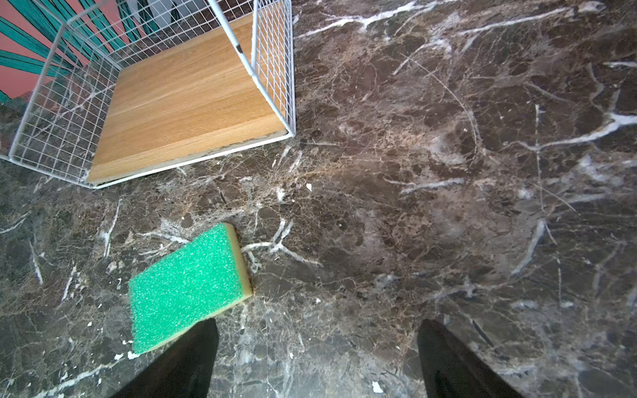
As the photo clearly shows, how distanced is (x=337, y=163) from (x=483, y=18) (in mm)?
191

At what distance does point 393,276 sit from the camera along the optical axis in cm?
17.6

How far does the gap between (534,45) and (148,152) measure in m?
0.414

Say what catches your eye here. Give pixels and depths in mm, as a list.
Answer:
- bottom board (186, 100): 289 mm
- green sponge (188, 282): 207 mm

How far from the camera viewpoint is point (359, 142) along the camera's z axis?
217mm

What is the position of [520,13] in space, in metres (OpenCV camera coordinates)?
(0.187, -0.165, 0.205)

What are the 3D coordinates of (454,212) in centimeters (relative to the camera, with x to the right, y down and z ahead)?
(10.9, 0.5, 17.6)

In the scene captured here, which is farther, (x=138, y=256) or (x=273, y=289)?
(x=138, y=256)

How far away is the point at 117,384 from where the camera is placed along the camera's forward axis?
221 millimetres

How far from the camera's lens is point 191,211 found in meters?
0.255

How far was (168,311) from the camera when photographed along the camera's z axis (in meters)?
0.204

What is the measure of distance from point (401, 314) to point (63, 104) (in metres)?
0.644

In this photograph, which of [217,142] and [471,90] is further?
[217,142]

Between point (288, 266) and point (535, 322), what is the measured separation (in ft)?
0.583

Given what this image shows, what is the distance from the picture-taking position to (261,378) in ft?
0.602

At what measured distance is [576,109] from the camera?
0.170m

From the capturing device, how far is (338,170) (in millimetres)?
215
